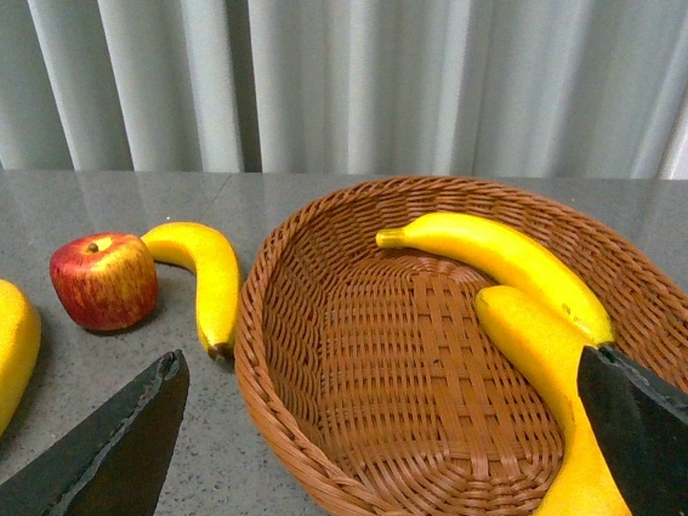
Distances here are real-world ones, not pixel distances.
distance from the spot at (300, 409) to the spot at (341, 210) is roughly 18.9 cm
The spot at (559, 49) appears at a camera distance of 56.9 cm.
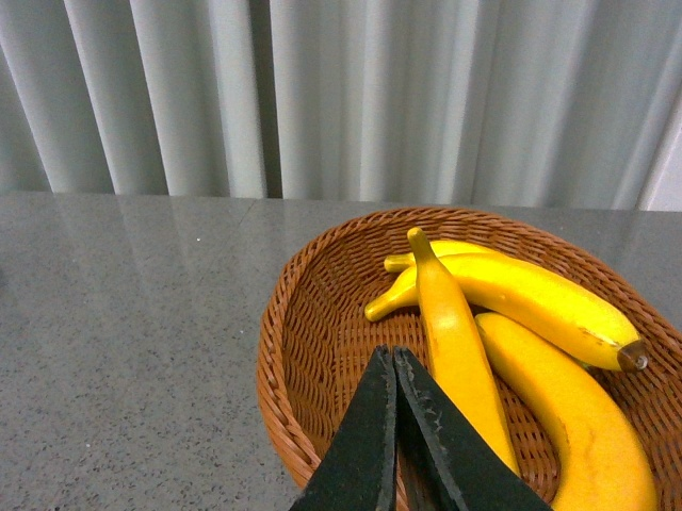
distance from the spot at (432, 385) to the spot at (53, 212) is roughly 65.3 cm
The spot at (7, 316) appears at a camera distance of 37.4 cm.
